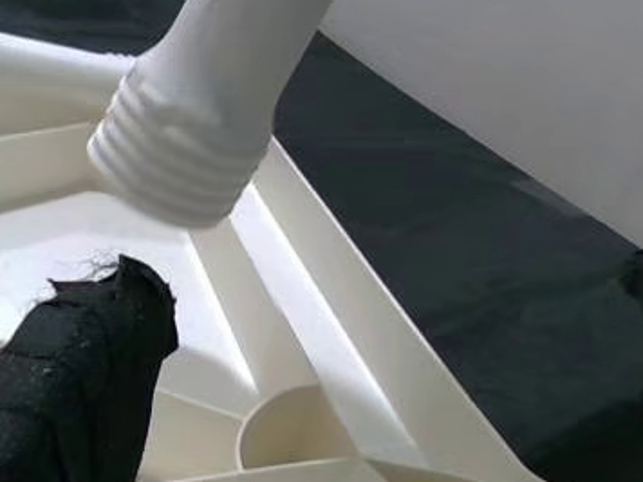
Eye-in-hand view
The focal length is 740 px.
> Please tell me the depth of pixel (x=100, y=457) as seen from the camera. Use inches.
Approximately 3.1in.
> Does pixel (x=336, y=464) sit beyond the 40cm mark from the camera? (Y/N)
N
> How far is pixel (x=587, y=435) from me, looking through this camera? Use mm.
I'd say 363mm.
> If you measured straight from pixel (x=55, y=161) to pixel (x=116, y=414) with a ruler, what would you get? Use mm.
About 295mm, straight-line.
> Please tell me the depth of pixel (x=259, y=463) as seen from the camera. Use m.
0.248m, roughly.
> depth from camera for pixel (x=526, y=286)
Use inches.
It's roughly 18.6in from the lens.
